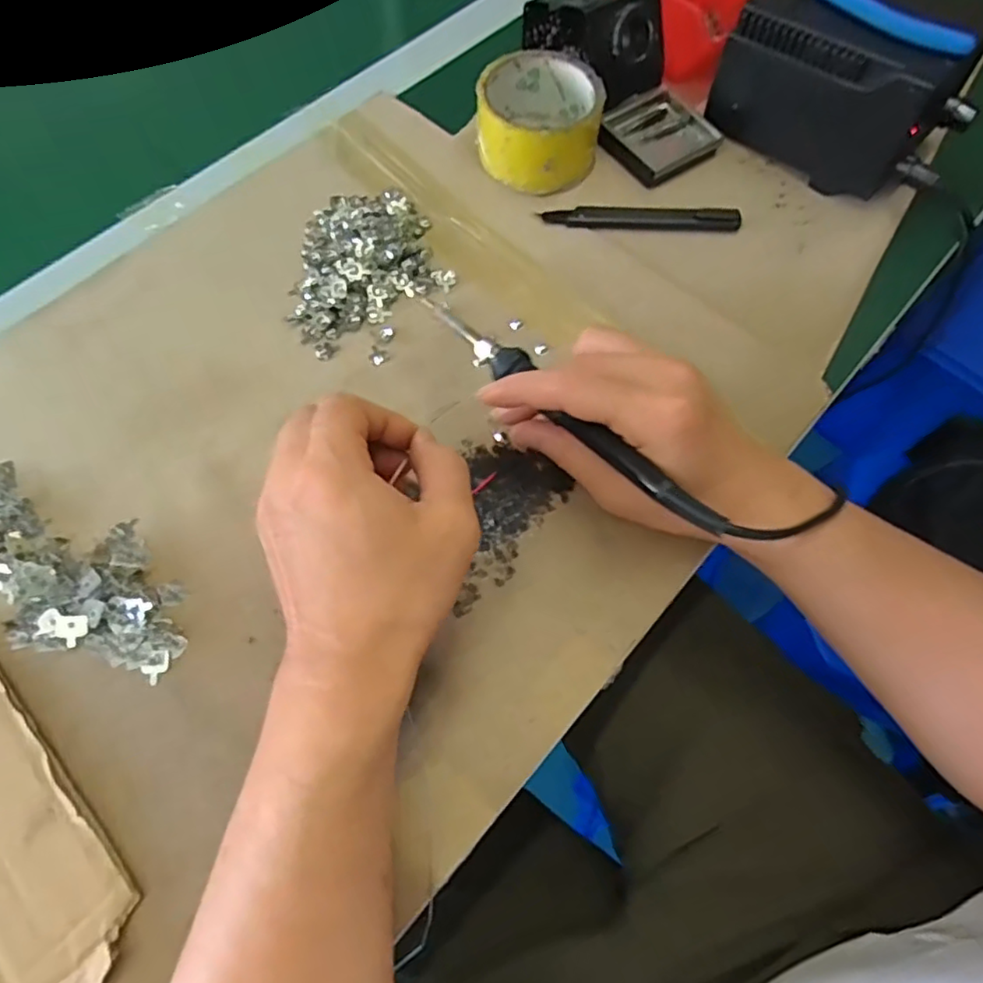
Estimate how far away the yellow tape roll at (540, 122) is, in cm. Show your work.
Endpoints: (540, 49), (540, 195)
Actual size ≈ 10.3 cm
Size in pixels = 195 - 49 = 146 px
Focal length ≈ 620 px
Distance = focal length · actual size / size in pixels = 620 · 10.3 / 146 = 43.7 cm
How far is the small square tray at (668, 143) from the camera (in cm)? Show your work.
Endpoints: (622, 103), (693, 167)
Actual size ≈ 7.2 cm
Size in pixels = √((693 - 622)² + (167 - 103)²) = 96 px
Distance = focal length · actual size / size in pixels = 620 · 7.2 / 96 = 46.5 cm
